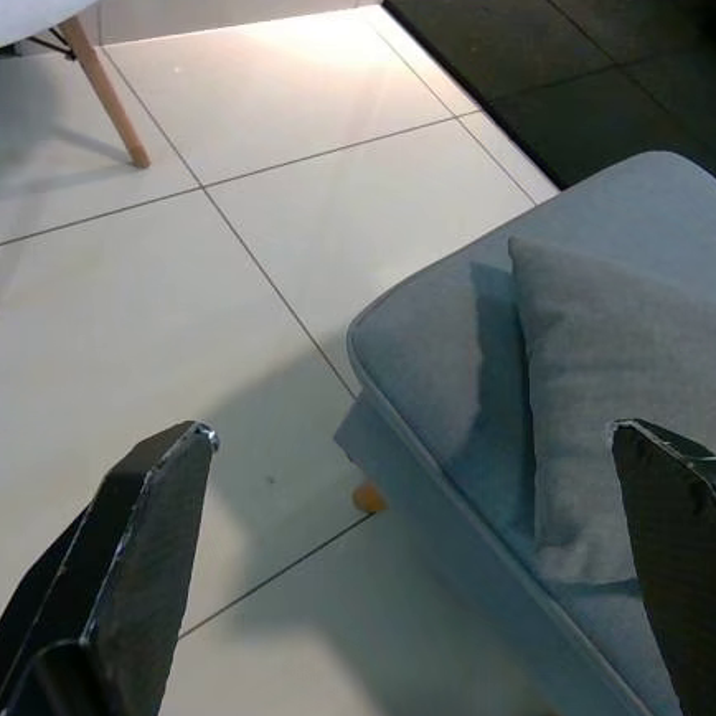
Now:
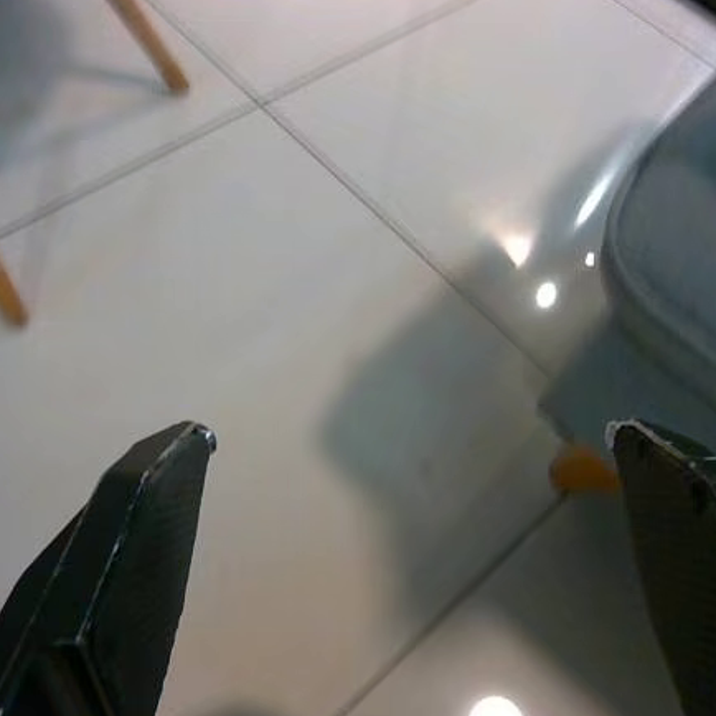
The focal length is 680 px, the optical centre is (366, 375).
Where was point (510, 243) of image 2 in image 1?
hidden
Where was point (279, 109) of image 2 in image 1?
[216, 192]
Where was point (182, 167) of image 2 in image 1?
[130, 223]
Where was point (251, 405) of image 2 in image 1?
[147, 411]
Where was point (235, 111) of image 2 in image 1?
[181, 187]
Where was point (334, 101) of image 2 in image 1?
[259, 194]
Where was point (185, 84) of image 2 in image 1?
[146, 160]
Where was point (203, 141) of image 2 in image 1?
[151, 206]
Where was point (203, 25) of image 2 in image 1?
[169, 116]
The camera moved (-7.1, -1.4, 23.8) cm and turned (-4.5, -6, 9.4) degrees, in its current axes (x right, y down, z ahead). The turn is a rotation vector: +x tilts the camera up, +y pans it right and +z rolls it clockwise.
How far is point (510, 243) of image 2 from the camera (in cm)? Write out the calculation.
Same point in image 1: hidden, so can't triangulate
Depth by eye ≈ 76.9 cm
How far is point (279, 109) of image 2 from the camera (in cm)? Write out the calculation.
Same point in image 1: (216, 192)
Lens distortion: small
Corrected for the turn = (216, 192) rotated by (4.5, 6, -9.4) degrees = (254, 159)
Parallax in y = 159 - 109 = 50 px
Pixels from centre = 159 - 375 = -216 px
Depth = (focal length * move down - pixels from centre * move ahead) / parallax = (680 * (-1.4) - (-216) * 23.8) / 50 = (-952 - (-5140.8)) / 50 = 4188.8 / 50 = 83.8 cm
